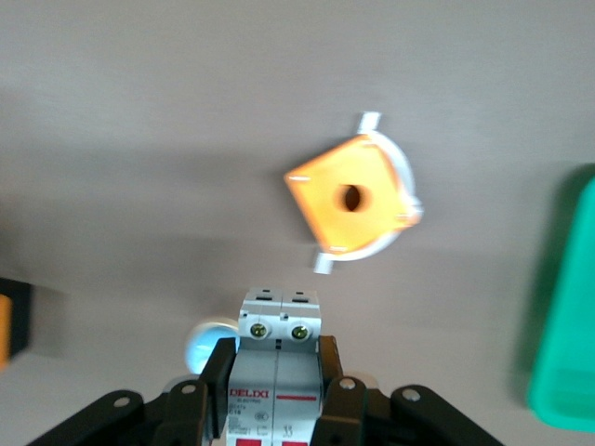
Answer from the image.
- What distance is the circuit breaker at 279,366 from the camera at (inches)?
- roughly 5.7 inches
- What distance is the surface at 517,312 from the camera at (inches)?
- roughly 14.1 inches
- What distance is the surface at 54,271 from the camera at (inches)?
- roughly 14.2 inches
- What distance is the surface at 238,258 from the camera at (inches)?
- roughly 13.9 inches
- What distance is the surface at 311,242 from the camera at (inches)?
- roughly 13.7 inches
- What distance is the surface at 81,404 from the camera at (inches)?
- roughly 15.5 inches
